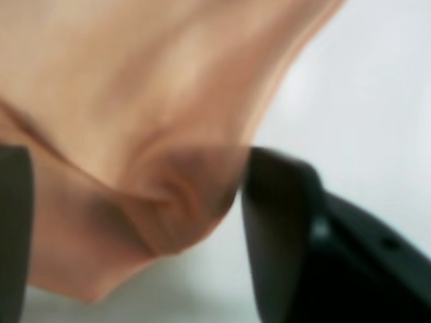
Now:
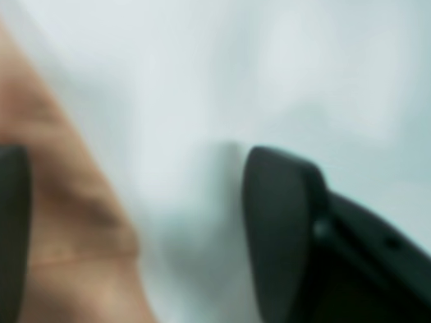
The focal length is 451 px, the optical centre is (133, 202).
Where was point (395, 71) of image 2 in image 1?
out of view
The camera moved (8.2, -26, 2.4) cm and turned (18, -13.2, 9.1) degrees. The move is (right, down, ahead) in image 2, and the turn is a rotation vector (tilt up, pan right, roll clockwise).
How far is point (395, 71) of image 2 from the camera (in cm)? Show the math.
Same point in image 1: out of view, so can't triangulate
Depth ~ 12.8 cm
